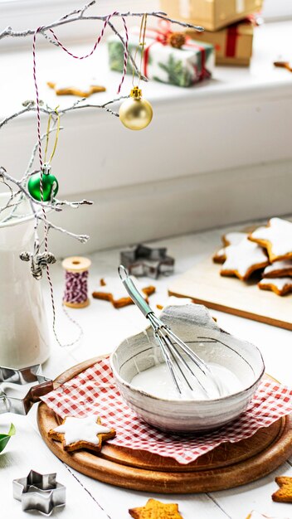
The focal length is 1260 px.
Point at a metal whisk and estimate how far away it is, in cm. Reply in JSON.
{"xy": [173, 350], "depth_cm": 120.4}
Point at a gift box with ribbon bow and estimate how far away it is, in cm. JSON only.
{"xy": [166, 55], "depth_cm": 159.4}
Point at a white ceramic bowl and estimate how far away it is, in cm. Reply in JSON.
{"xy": [188, 409], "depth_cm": 113.3}
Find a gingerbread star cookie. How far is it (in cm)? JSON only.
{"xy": [82, 434], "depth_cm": 117.4}
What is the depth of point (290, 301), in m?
1.451
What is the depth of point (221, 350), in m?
1.250
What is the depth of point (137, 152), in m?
1.597
